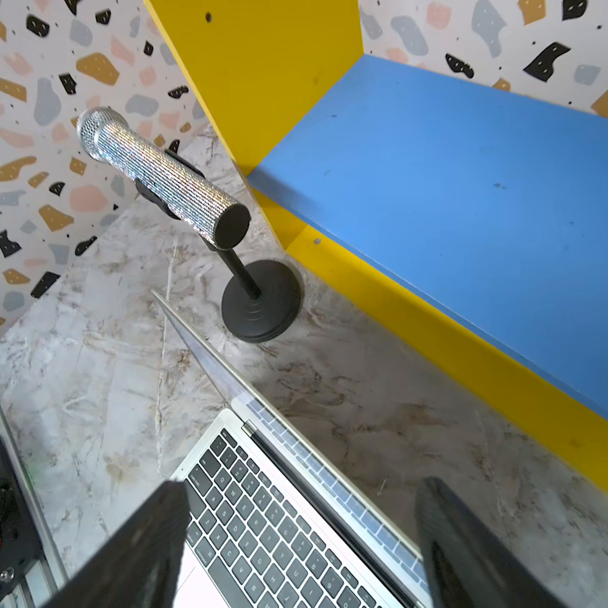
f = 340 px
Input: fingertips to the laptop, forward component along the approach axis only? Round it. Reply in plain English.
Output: 6 in forward.
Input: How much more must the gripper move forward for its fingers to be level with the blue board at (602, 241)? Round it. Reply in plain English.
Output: I'd say 7 in.
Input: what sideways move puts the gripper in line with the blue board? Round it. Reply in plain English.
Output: 8 in right, more or less.
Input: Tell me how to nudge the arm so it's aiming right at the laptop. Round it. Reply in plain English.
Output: You'd go 1 in left and 10 in down.
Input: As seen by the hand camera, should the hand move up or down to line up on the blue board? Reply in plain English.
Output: Up, in the camera frame.
